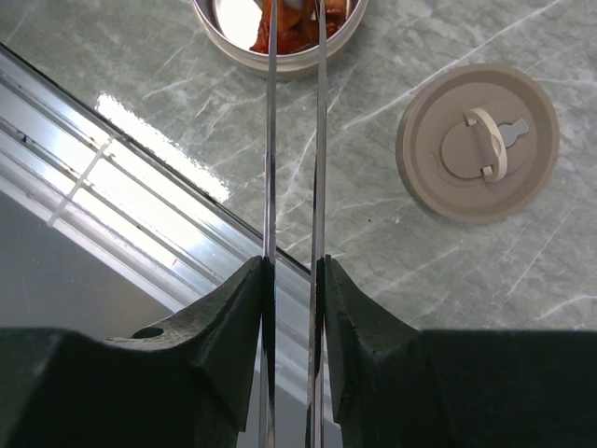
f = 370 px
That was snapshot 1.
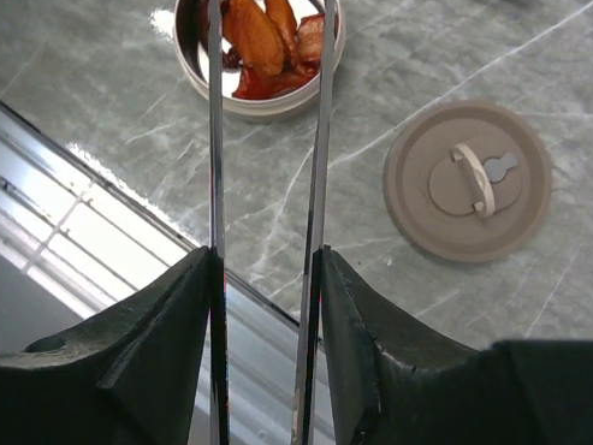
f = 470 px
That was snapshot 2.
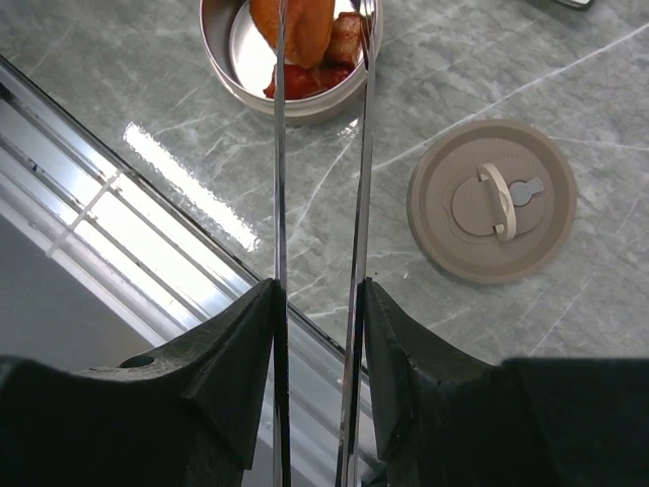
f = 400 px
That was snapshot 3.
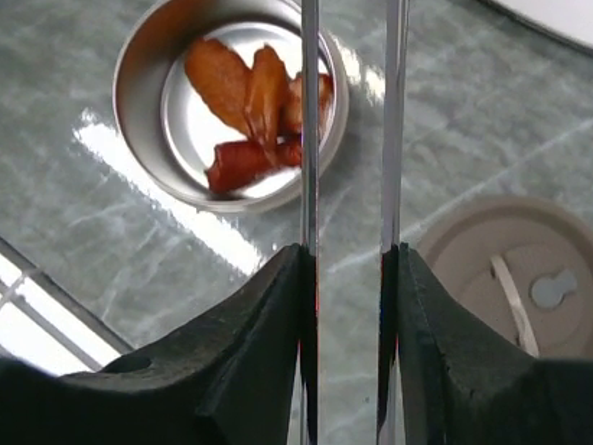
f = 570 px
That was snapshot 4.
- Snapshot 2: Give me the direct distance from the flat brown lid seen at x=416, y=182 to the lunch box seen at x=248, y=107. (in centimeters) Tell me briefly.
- 13.0 cm
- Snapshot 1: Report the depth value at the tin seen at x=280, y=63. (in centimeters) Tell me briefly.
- Around 23.4 cm.
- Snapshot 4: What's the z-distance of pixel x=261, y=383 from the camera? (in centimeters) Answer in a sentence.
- It's 9.5 cm away.
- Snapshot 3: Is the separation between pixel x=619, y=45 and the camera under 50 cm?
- Yep.
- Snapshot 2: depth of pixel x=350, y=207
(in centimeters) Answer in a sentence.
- Pixel x=350, y=207 sits about 35.4 cm away.
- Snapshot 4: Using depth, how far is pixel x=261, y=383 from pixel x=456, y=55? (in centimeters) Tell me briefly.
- Around 26.1 cm, point to point.
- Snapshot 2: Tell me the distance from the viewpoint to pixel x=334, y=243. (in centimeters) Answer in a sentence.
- The camera is 35.4 cm from pixel x=334, y=243.
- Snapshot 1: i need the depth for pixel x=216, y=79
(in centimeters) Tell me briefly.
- Around 27.6 cm.
